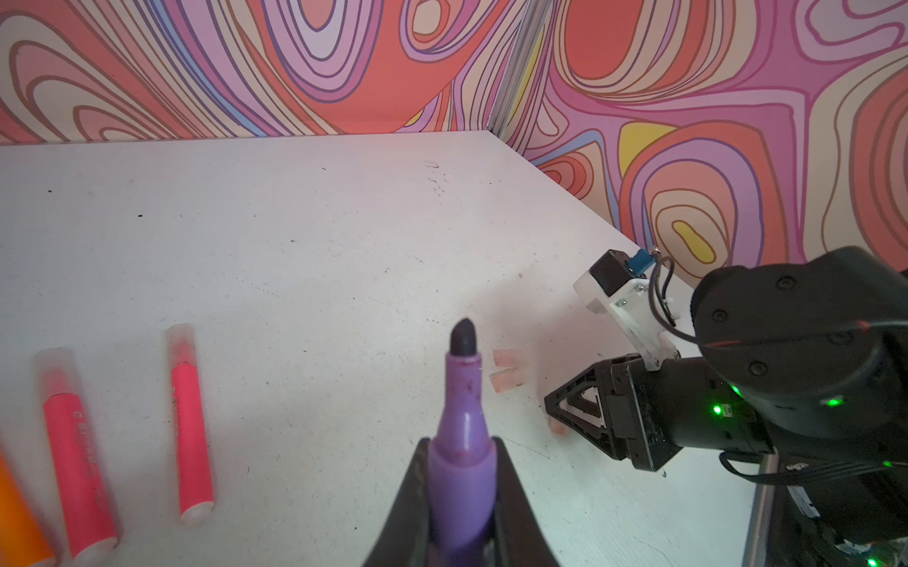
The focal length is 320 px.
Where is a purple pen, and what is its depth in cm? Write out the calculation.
Location: (461, 447)
Edges: (430, 442), (494, 443)
Size in the image = sqrt((494 - 430)^2 + (443 - 442)^2) = 64 px
True size: about 1.3 cm
Distance = focal length * true size / size in the image = 320 * 1.3 / 64 = 6.5 cm
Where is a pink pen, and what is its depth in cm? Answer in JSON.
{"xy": [196, 491], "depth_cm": 18.8}
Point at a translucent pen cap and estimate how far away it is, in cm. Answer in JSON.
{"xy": [181, 337], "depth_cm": 24.7}
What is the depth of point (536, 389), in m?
0.320
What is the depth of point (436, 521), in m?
0.062
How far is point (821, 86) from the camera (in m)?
0.444
